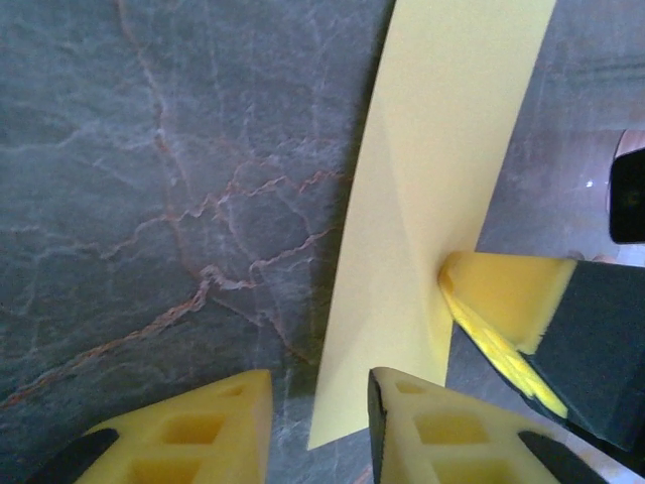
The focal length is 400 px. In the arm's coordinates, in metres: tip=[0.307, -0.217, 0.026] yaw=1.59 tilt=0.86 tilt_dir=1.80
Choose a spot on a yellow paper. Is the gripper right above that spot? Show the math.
Yellow paper: pixel (458, 59)
Going straight down, the gripper lands at: (281, 366)
Error right in the picture ≈ 0.084 m
Error up in the picture ≈ 0.080 m
Picture right, in the arm's axes = (cos(yaw), sin(yaw)) = (cos(1.59), sin(1.59)) = (-0.019, 1.000)
Picture up, in the arm's axes = (-sin(yaw), cos(yaw)) = (-1.000, -0.019)
Move = error right × picture right + error up × picture up = 0.084 × (-0.019, 1.000) + 0.080 × (-1.000, -0.019) = (-0.082, 0.082) m
Target = tip + move = (0.307, -0.217) + (-0.082, 0.082) = (0.225, -0.135) m
Length of the move = √((-0.082)² + 0.082²) = 0.116 m
Lined up (within 0.02 m)? 0.116 ≥ 0.02, so no
